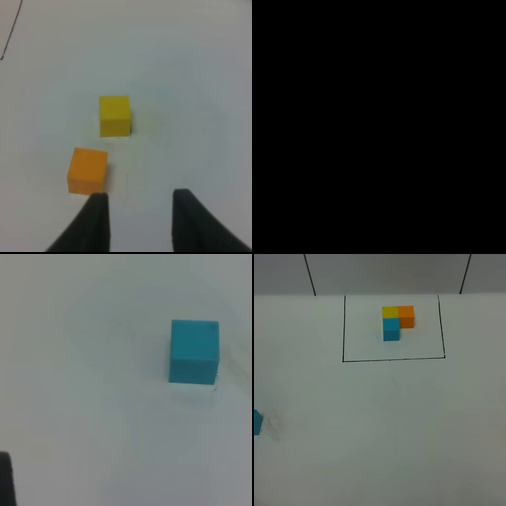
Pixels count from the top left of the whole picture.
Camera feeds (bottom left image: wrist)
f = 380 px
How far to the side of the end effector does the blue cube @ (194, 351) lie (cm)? Right: 4.2 centimeters.
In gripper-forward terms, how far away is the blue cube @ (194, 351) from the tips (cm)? 25.2 centimeters.
